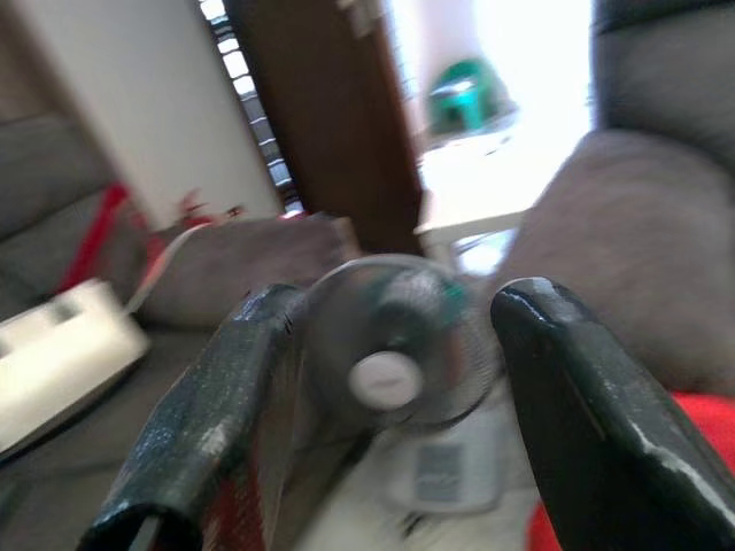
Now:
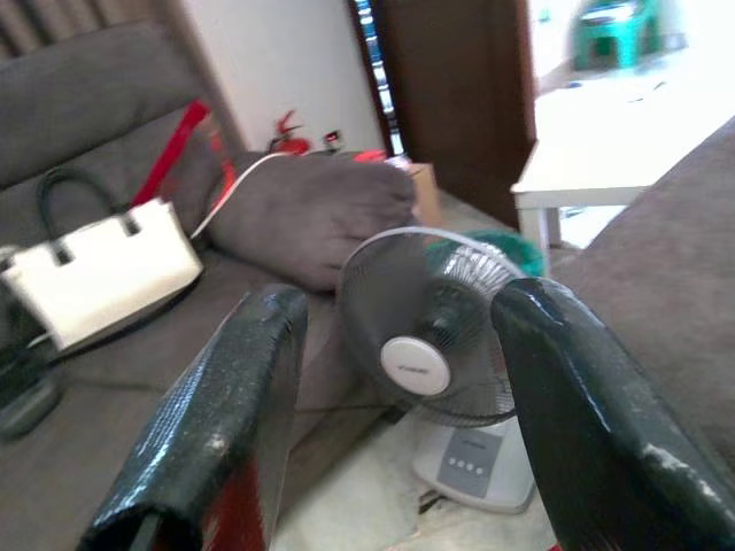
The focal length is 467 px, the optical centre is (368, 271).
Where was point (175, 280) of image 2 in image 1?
[121, 358]
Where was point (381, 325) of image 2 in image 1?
[347, 351]
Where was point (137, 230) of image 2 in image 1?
[71, 314]
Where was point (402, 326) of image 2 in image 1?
[367, 347]
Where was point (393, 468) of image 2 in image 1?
[368, 504]
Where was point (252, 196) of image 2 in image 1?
[186, 266]
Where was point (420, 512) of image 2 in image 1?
[404, 537]
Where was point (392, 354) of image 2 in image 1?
[362, 374]
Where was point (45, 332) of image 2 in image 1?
out of view
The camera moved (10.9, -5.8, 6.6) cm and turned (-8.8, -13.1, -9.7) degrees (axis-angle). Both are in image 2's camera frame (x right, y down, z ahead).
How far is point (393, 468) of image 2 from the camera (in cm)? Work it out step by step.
Match in image 1: (368, 504)
Lens distortion: small
Corrected for the turn = (368, 504) rotated by (8.8, 13.1, 9.7) degrees = (441, 429)
Parallax in x = 441 - 393 = 48 px
Pixels from centre = 441 - 368 = 73 px
Depth = (focal length * move right - pixels from centre * move ahead) / parallax = (467 * 10.9 - 73 * 6.6) / 48 = (5090.3 - 481.8) / 48 = 4608.5 / 48 = 96.0 cm
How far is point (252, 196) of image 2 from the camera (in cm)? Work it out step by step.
Match in image 1: (186, 266)
Lens distortion: small
Corrected for the turn = (186, 266) rotated by (8.8, 13.1, 9.7) degrees = (308, 175)
Parallax in x = 308 - 252 = 56 px
Pixels from centre = 308 - 368 = -60 px
Depth = (focal length * move right - pixels from centre * move ahead) / parallax = (467 * 10.9 - (-60) * 6.6) / 56 = (5090.3 - (-396)) / 56 = 5486.3 / 56 = 98.0 cm
